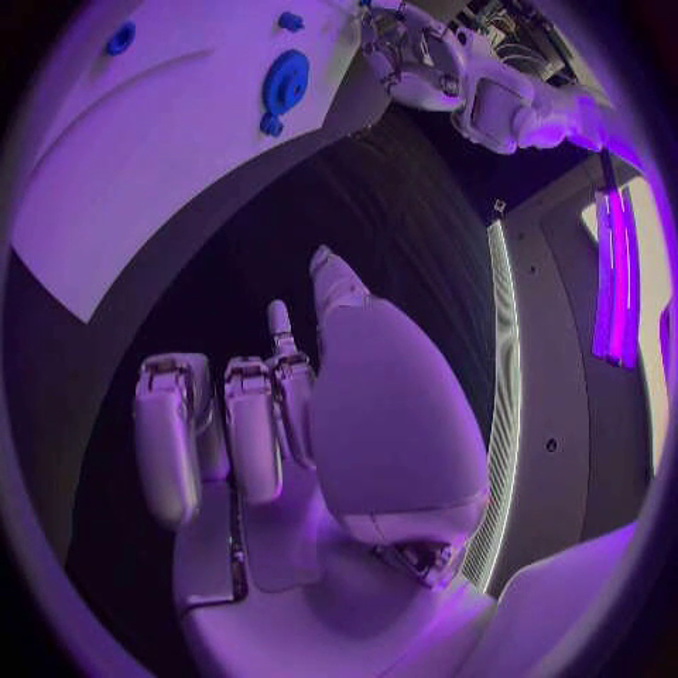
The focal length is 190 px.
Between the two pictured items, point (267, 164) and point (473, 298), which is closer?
point (267, 164)

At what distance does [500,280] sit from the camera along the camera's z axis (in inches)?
65.78

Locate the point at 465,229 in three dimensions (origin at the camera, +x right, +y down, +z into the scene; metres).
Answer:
(1.315, -0.868, 1.513)

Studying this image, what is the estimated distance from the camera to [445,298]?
1.05 meters

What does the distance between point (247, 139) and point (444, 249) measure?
1380 millimetres

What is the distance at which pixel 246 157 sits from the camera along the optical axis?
0.17 m

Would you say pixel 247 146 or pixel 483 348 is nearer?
pixel 247 146

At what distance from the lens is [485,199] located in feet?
6.00

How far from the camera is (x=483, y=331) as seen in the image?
4.400 ft

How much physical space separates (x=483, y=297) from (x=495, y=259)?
2.879 ft

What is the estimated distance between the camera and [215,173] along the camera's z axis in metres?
0.14

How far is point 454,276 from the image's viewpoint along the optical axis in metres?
1.18

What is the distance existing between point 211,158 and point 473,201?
305.5cm

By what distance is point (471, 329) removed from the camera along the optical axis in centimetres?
120.4

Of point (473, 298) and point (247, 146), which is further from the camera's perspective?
point (473, 298)

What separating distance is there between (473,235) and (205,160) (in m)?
2.37

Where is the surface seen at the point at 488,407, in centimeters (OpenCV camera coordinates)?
(126.9, 45.9, 122.0)

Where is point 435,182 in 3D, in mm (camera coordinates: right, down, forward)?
(919, -1119, 1350)

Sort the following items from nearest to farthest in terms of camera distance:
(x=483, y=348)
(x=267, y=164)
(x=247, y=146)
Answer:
(x=247, y=146) < (x=267, y=164) < (x=483, y=348)

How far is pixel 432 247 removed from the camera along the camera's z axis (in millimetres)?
1067

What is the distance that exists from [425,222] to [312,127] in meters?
1.11

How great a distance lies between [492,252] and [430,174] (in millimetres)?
1379

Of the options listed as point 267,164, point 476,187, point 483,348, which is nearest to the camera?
point 267,164
